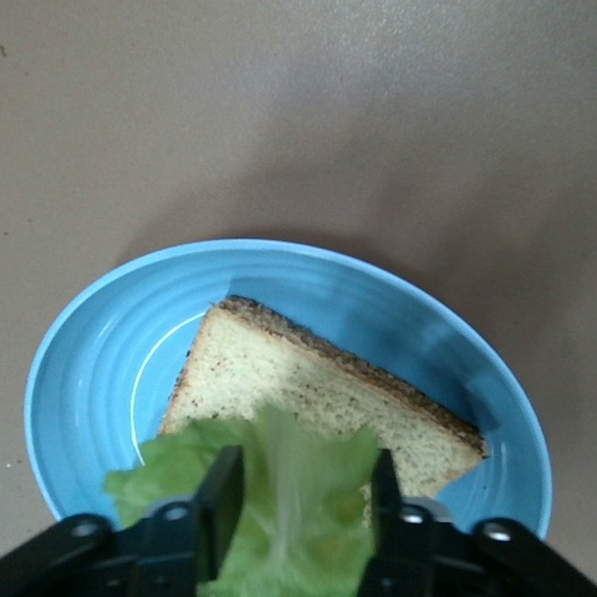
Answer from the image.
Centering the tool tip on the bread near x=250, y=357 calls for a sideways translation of 21 mm left.
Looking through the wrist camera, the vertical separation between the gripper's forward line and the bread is 38 mm up.
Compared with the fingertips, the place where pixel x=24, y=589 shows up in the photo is lower.
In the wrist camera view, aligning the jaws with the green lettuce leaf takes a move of 1 mm left and 18 mm down.
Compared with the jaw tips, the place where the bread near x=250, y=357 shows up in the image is higher.
